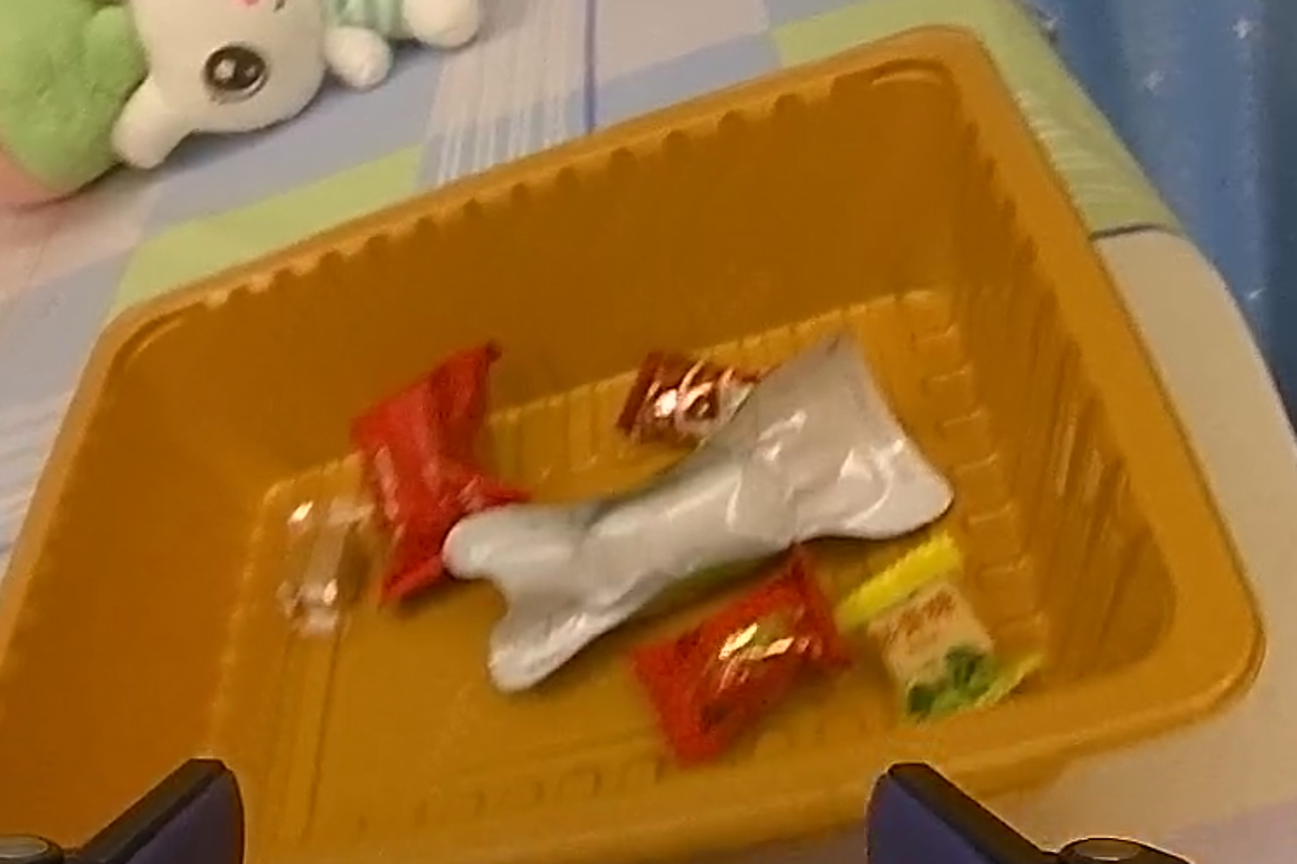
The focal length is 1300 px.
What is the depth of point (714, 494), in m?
0.299
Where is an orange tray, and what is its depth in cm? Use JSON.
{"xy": [871, 194], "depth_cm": 34.0}
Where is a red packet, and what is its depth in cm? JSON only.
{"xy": [736, 664], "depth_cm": 27.6}
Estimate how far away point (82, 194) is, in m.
0.645
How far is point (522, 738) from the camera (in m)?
0.305
